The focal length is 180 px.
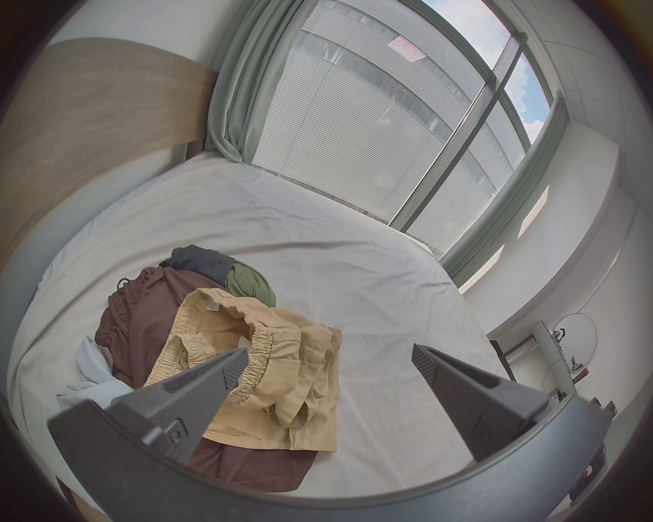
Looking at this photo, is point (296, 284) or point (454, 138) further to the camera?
point (454, 138)

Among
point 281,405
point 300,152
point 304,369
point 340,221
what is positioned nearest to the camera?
point 281,405

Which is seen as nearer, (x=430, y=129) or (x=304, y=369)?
(x=304, y=369)

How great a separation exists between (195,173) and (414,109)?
1.422m

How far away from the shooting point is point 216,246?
419mm

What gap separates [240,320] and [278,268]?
0.210m

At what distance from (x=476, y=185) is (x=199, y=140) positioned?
2167mm

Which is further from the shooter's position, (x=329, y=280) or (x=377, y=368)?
(x=329, y=280)

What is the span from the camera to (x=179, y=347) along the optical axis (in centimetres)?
18.7

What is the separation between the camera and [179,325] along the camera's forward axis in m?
0.209

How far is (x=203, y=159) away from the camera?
2.407 feet

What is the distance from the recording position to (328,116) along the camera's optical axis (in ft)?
3.087

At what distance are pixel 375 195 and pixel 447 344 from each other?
1.170 meters

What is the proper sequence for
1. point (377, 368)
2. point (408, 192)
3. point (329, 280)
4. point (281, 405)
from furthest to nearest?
point (408, 192) > point (329, 280) > point (377, 368) > point (281, 405)

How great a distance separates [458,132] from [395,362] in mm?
1665

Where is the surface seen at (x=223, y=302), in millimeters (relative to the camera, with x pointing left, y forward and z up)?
(152, 236, -61)

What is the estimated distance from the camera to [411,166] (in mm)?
1222

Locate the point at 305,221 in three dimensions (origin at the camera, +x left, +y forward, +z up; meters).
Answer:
(0.088, 0.763, 0.177)

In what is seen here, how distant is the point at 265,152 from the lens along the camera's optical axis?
103.0 centimetres

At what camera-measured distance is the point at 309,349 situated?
0.270m

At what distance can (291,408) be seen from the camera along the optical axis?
0.205 m

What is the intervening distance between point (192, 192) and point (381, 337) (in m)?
0.800

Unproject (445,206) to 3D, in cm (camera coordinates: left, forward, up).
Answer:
(-107.1, 135.8, 49.5)
